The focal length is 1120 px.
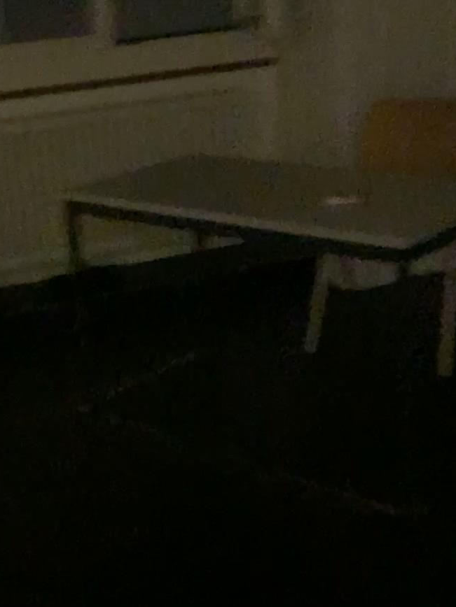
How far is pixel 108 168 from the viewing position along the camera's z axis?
4418mm

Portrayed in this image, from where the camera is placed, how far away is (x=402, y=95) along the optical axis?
14.8 ft

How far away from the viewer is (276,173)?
342 cm

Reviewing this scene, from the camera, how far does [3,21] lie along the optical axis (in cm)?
428

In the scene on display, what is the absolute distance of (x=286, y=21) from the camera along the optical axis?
14.6 ft

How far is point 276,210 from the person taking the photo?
9.79 feet
